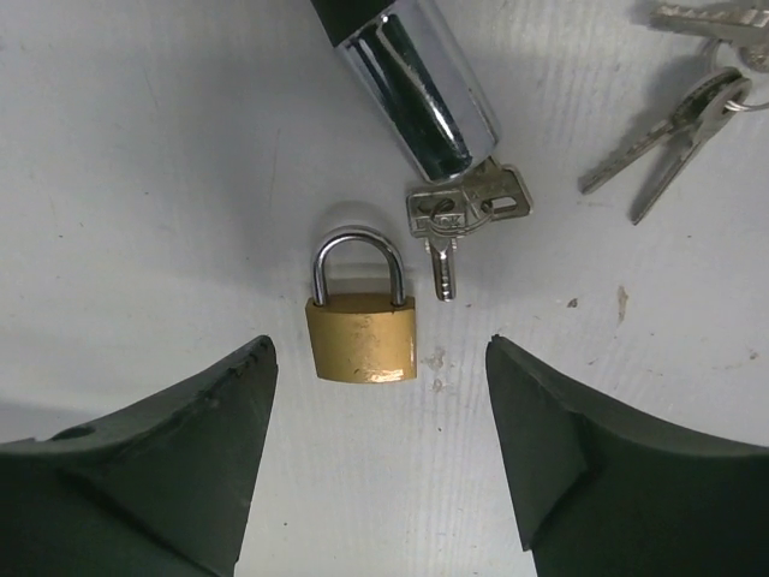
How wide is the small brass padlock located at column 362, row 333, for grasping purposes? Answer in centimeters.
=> 3.6
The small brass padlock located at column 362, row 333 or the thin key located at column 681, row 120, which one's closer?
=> thin key
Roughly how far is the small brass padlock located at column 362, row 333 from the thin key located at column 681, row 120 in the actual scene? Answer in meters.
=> 0.109
